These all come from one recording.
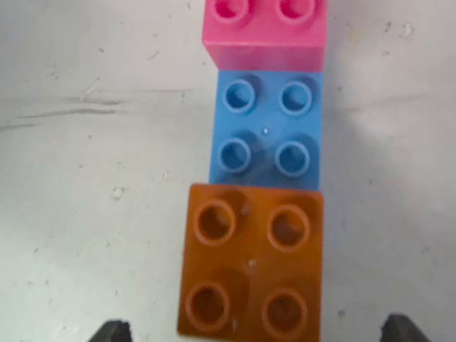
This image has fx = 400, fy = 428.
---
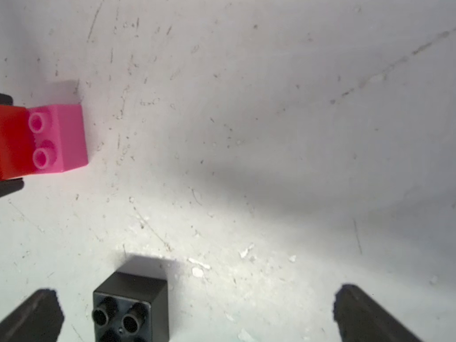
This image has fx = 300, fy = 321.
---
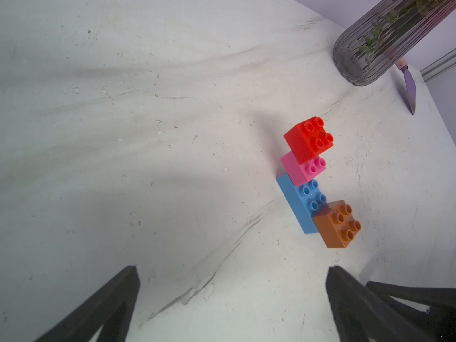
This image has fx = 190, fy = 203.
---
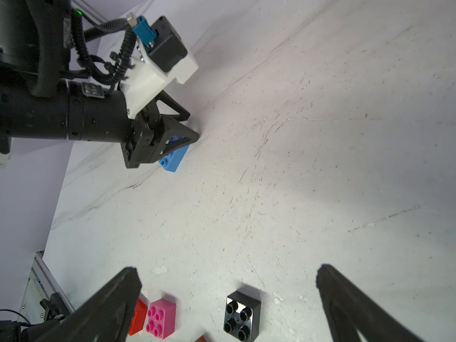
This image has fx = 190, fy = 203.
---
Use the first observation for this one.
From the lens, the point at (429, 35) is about 12.6 cm away.
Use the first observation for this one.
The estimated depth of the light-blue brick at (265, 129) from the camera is 11.4 cm.
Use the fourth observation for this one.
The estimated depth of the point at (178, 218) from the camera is 29.0 cm.
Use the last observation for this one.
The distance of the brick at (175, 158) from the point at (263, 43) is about 19.9 cm.
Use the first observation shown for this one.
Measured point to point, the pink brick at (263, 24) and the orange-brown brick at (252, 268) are 5.4 cm apart.
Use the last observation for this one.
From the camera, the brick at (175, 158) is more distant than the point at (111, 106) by 9.9 cm.
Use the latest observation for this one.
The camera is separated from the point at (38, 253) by 58.2 cm.
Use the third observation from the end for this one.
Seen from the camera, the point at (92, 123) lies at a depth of 15.1 cm.
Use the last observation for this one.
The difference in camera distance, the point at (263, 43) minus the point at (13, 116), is 10.8 cm.
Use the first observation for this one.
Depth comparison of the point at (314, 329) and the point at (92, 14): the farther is the point at (92, 14).
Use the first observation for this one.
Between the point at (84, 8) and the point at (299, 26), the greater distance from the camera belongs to the point at (84, 8).
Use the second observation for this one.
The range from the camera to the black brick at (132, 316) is 13.6 cm.
